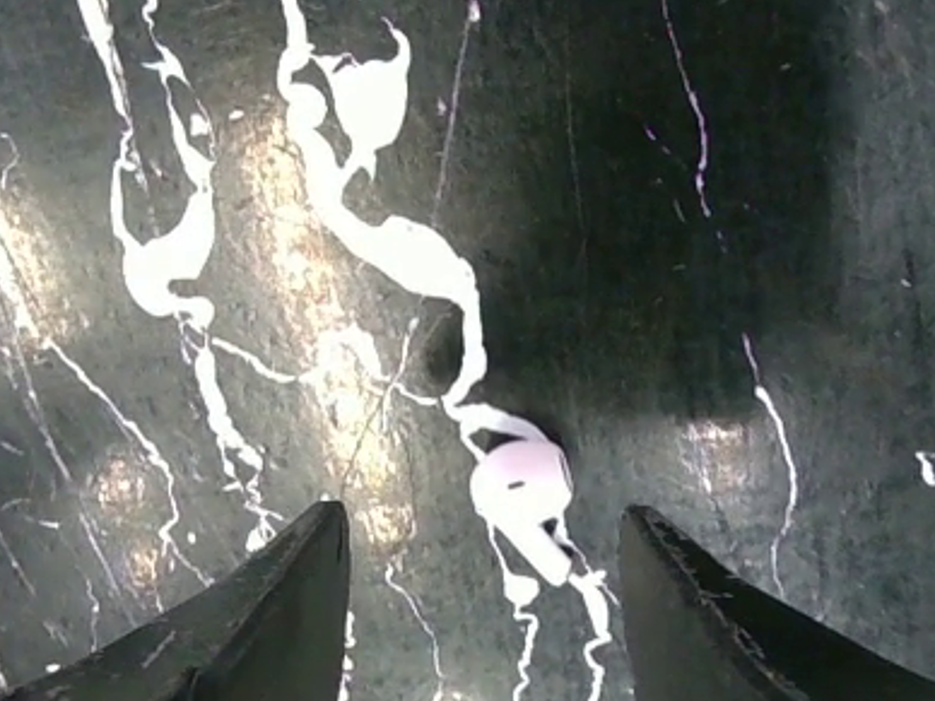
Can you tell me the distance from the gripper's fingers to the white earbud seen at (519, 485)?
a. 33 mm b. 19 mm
a

